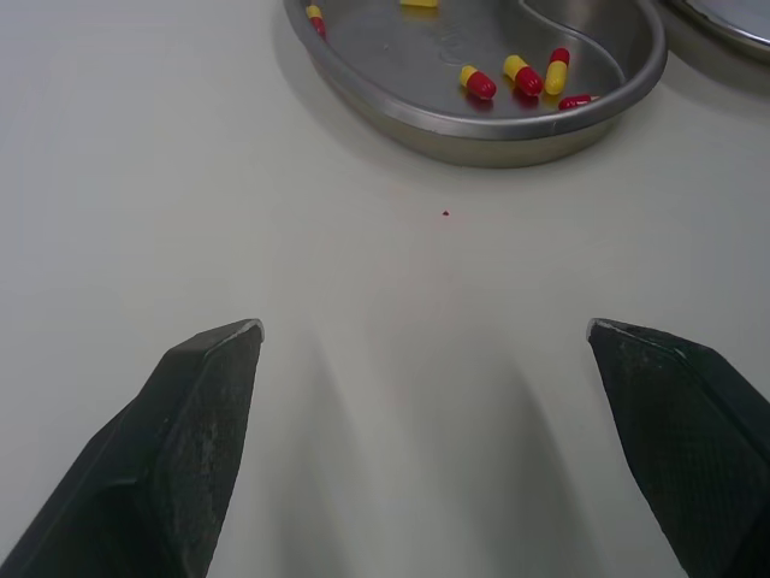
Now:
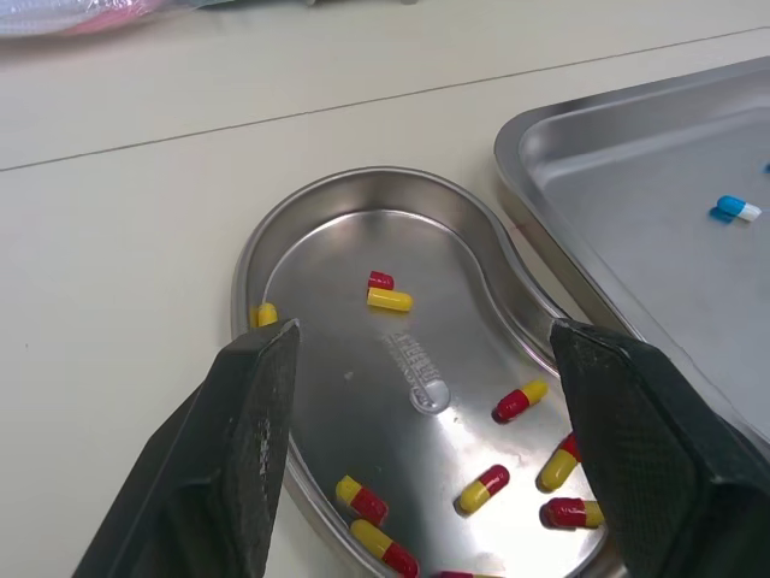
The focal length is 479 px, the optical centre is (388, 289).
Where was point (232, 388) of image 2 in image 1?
on the gripper
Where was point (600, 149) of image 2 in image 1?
out of view
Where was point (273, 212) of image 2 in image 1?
out of view
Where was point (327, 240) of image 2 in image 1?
out of view
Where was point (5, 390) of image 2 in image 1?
[107, 62]
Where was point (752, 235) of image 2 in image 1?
out of view
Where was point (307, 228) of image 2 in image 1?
out of view
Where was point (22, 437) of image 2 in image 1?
[125, 86]
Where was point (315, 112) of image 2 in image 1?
out of view
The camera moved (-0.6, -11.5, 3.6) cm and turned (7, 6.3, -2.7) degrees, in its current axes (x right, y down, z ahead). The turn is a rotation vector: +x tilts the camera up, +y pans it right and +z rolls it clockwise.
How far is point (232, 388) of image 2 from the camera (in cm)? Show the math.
Match in image 1: it moves with the camera, so can't triangulate
Depth by eye: about 6.9 cm
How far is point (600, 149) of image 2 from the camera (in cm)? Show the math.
Match in image 1: out of view, so can't triangulate
Depth by eye: about 27.0 cm
